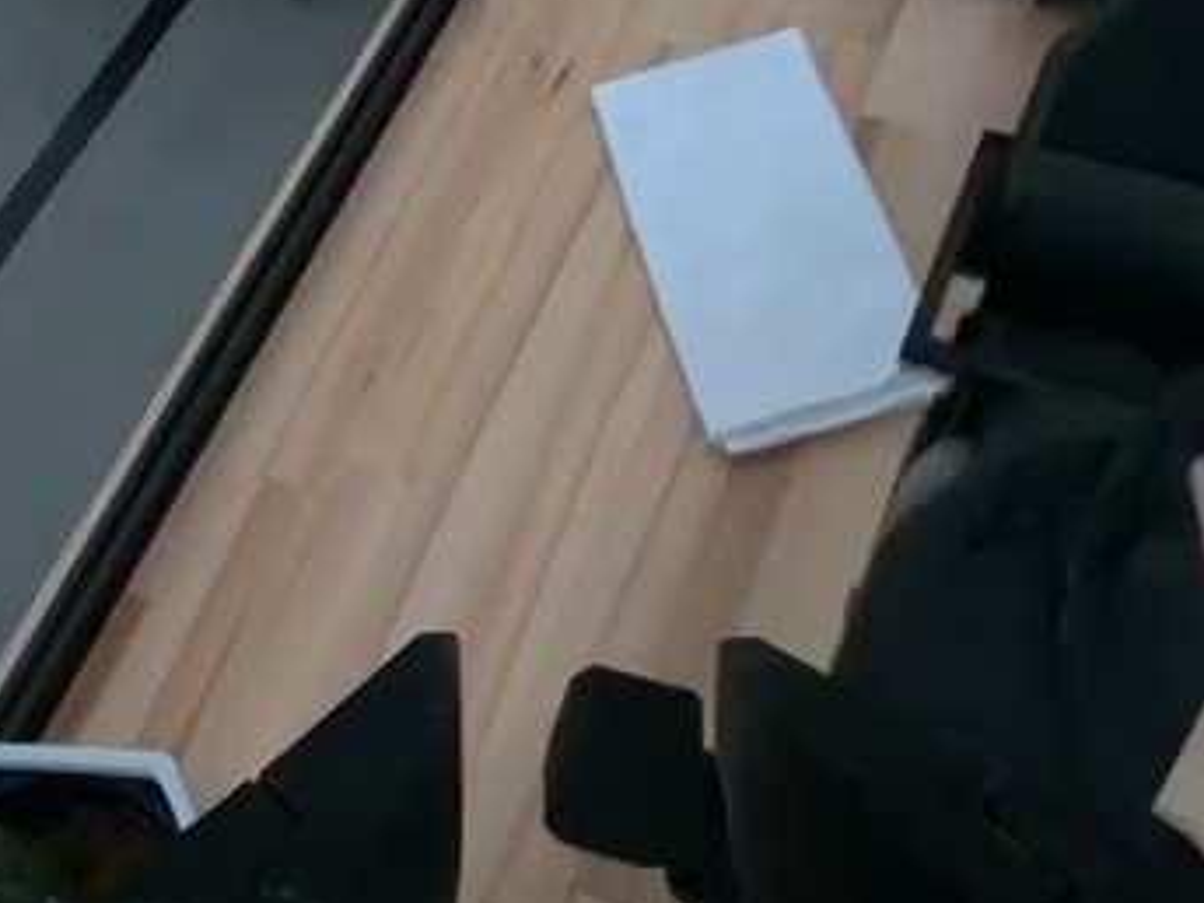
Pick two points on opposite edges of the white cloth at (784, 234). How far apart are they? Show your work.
True size ≈ 11.8 cm
Edges: (651, 279), (880, 203)
Size in the image = √((880 − 651)² + (279 − 203)²) = 241 px
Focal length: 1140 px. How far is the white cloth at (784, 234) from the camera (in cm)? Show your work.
Distance = focal length × true size ÷ size in the image = 1140 × 11.8 ÷ 241 = 55.8 cm
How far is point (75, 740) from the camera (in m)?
0.51
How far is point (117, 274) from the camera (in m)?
1.75
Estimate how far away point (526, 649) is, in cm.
49.8
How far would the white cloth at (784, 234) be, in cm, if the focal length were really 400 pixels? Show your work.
Distance = focal length × true size ÷ size in the image = 400 × 11.8 ÷ 241 = 19.6 cm
